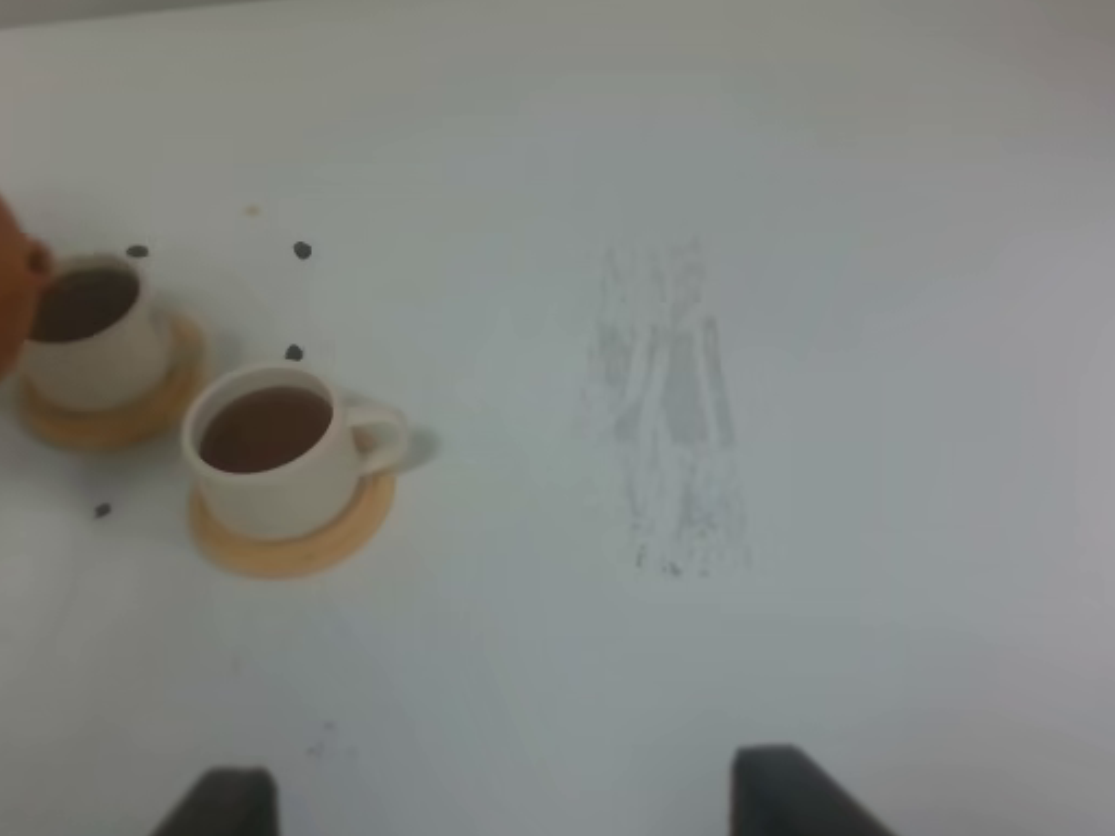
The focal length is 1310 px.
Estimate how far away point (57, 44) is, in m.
0.69
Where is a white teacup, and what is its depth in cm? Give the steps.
Position in the image: (279, 503)
Edge pixels: (227, 375), (345, 507)
Span in pixels = √((345 − 227)² + (507 − 375)²) = 177 px
Physical span ≈ 6.2 cm
Depth = focal length × physical span ÷ span in pixels = 1310 × 6.2 ÷ 177 = 45.9 cm
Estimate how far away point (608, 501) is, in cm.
44.9
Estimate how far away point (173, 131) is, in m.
0.63
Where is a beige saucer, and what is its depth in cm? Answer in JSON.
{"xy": [81, 432], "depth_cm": 49.8}
